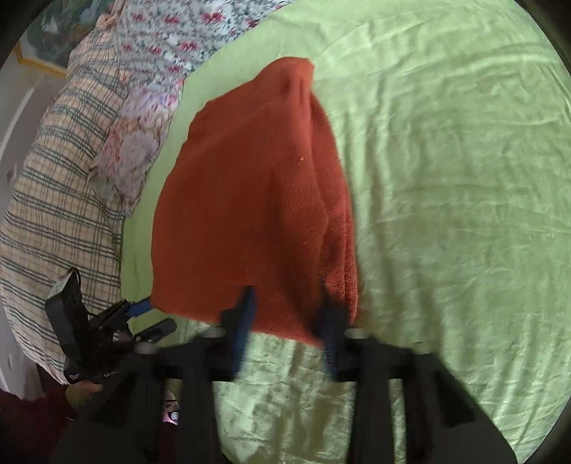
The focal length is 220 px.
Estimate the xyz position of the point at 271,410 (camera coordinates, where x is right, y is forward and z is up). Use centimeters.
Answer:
(-1.0, 14.8, -15.4)

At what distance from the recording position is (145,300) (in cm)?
25.3

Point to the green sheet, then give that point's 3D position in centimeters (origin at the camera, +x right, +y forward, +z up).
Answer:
[445,178], at (10.5, 11.1, 3.7)

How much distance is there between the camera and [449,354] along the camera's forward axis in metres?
0.08

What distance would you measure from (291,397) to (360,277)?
11.1 cm

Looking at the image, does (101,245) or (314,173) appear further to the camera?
(101,245)

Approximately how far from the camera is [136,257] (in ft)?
1.47

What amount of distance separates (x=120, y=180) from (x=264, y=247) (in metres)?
0.66

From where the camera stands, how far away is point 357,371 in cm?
6.5

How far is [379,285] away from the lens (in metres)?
0.13

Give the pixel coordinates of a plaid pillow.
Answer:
[53,186]

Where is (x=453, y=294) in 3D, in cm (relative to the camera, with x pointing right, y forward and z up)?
(9.2, 9.0, -3.2)

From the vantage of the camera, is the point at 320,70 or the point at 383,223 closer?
the point at 383,223

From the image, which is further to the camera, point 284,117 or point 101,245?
point 101,245

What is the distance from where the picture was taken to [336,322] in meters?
0.09

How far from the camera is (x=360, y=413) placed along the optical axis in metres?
0.04

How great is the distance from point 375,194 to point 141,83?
78.7cm

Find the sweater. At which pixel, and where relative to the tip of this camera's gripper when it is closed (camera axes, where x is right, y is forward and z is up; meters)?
[249, 196], offset (-0.026, 0.027, 0.064)

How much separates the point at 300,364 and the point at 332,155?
0.16 m

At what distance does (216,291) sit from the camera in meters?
0.17
